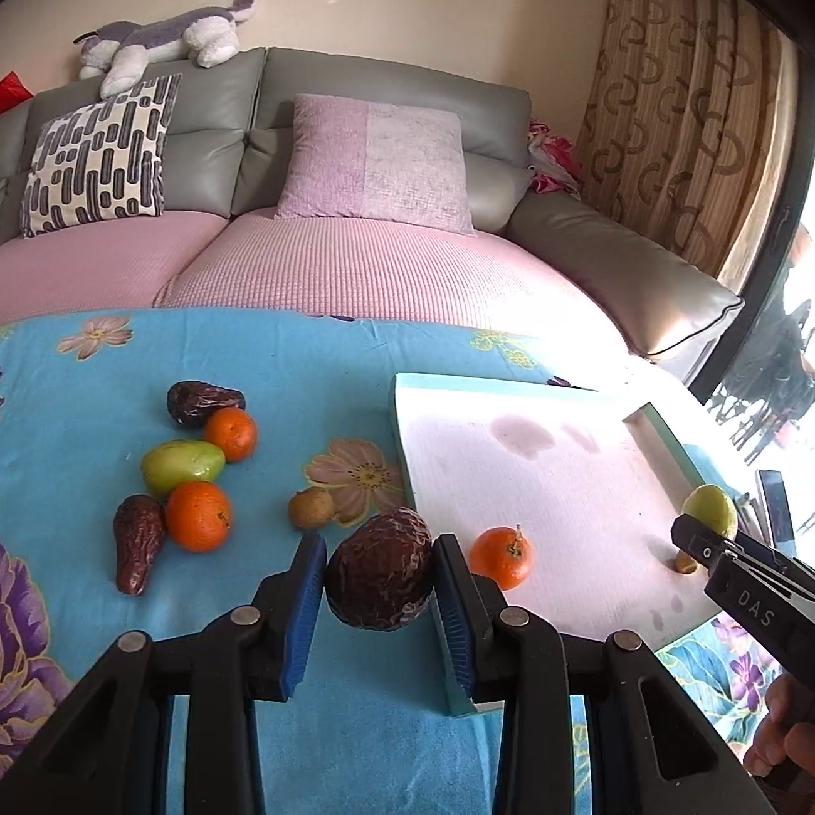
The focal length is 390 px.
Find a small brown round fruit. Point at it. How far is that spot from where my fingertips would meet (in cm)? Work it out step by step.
Where the fingertips would meet: at (374, 542), depth ≈ 13.1 cm
Small brown round fruit: at (310, 506), depth ≈ 21.0 cm
Forward = object depth − fingertip depth = 21.0 − 13.1 = 7.9 cm
Right of the fingertips ≈ -3.6 cm
Down from the fingertips ≈ 0.1 cm
Distance = √(forward² + right² + down²) = √(7.9² + (-3.6)² + 0.1²) = 8.7 cm
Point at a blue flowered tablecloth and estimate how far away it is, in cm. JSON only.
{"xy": [55, 389], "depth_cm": 25.1}
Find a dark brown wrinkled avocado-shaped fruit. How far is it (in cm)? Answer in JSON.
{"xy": [379, 569], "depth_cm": 10.5}
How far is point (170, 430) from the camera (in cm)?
25.2
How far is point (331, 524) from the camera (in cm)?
22.7
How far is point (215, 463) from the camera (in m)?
0.219
